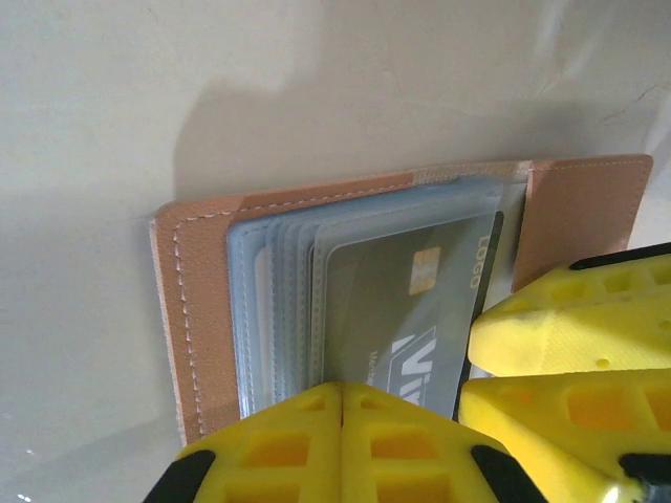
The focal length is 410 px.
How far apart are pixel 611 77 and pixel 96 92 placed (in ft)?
0.488

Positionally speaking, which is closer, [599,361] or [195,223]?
[195,223]

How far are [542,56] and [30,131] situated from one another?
119mm

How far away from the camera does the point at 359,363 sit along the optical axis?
97mm

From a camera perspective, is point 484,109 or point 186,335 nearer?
point 186,335

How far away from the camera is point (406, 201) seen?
0.301ft

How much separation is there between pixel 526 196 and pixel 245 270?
0.295 ft

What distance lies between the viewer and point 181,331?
0.079 m

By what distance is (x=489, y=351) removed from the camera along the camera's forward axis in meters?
0.118

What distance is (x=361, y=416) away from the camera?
74mm

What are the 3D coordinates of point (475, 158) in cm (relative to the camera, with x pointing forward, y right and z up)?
(11.1, 3.8, 2.5)

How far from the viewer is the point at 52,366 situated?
2.77 inches

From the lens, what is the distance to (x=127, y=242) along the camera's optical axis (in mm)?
70

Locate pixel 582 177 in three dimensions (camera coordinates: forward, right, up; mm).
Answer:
(133, 80, 24)

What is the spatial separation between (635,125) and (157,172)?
17.0cm

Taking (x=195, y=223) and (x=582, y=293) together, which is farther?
(x=582, y=293)

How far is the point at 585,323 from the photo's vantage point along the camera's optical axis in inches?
4.06
